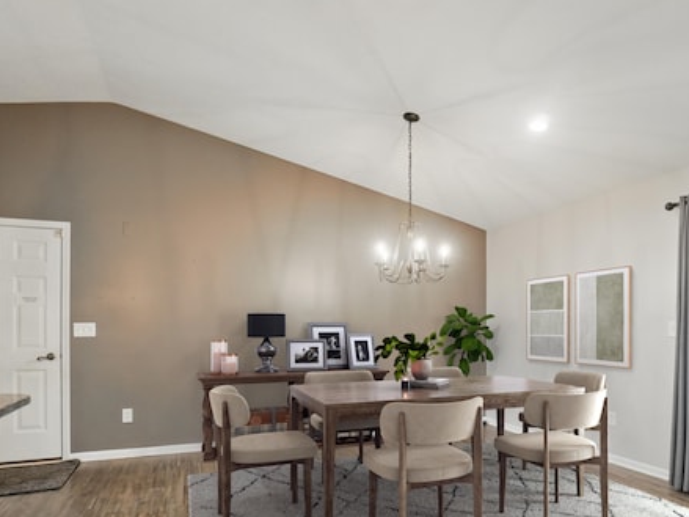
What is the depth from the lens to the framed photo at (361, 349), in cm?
510.5
